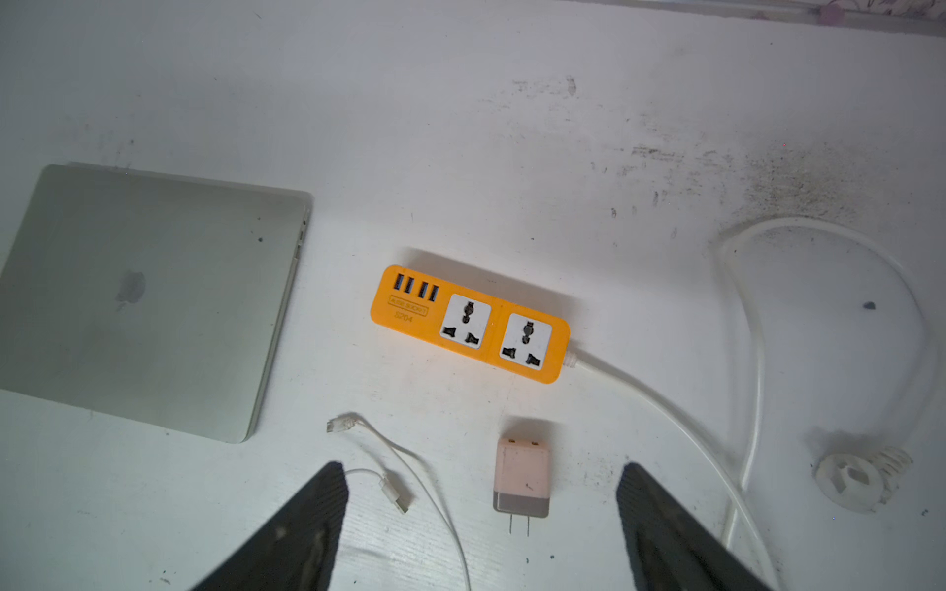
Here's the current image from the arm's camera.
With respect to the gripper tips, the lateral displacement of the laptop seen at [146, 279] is 30.9 cm to the left.
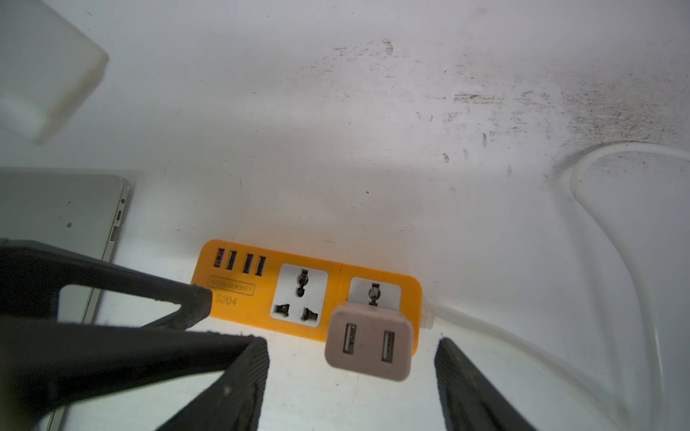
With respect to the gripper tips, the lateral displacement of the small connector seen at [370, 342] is 1.1 cm to the right.
